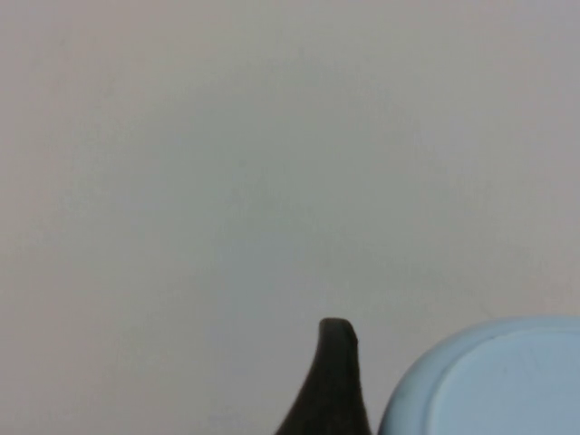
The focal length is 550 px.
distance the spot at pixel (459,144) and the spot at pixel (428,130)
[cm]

2.1 cm

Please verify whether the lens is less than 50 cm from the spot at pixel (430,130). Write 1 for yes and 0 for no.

1

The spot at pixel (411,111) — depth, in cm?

36.0 cm

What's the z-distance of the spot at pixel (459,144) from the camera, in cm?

35.7 cm

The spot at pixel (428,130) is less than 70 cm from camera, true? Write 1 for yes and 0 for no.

1

